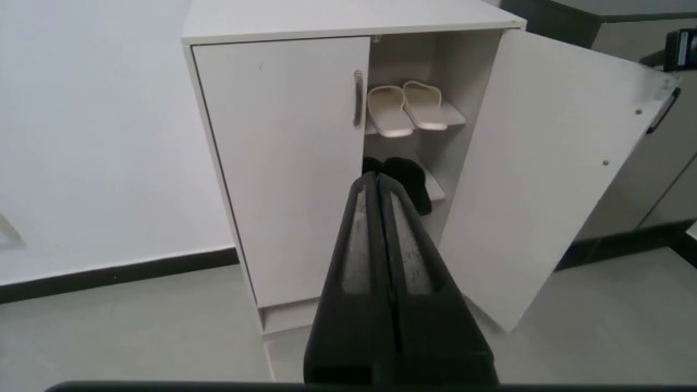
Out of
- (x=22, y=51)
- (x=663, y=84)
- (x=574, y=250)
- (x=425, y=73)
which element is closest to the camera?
(x=663, y=84)

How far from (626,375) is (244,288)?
40.76 inches

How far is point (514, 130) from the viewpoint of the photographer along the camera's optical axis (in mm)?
610

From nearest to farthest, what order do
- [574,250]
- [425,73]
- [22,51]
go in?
[22,51] < [425,73] < [574,250]

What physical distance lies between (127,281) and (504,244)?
1.008 meters

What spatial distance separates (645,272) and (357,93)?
46.71 inches

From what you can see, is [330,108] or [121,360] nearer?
[330,108]

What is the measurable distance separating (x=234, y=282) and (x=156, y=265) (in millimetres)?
222

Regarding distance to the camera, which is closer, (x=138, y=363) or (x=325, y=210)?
(x=325, y=210)

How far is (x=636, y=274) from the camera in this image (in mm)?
1118

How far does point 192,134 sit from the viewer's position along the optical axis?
0.780 m

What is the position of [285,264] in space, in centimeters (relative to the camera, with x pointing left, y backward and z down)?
(12.6, -73.5, 13.2)

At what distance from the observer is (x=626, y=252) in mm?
1190

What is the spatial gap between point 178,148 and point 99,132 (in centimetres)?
15.0

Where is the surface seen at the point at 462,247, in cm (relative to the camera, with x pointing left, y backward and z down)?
(-27.5, -84.4, 11.3)

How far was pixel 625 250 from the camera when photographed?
1.182m

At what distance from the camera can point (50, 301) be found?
969 mm

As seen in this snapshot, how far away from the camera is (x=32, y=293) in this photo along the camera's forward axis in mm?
959

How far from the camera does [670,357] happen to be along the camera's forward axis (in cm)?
94.5

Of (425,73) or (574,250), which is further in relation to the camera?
(574,250)

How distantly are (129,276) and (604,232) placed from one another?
1390 millimetres

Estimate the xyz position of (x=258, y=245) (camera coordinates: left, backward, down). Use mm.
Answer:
(167, -674, 86)

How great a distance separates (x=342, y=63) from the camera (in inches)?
19.22
